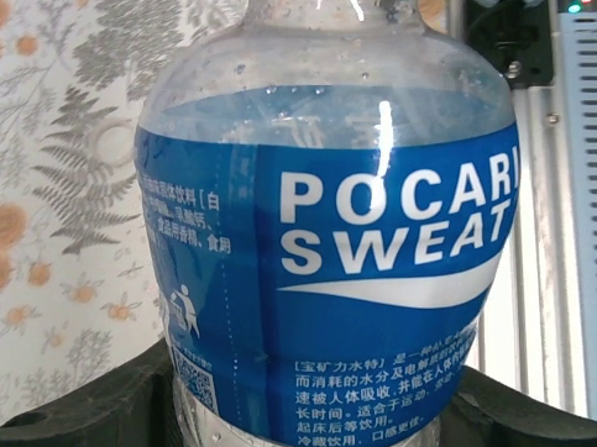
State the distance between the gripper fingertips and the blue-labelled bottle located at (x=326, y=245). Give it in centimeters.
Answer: roughly 9.5 cm
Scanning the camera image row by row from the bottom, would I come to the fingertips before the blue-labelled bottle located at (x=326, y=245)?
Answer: yes
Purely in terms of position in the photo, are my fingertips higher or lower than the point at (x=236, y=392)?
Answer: higher
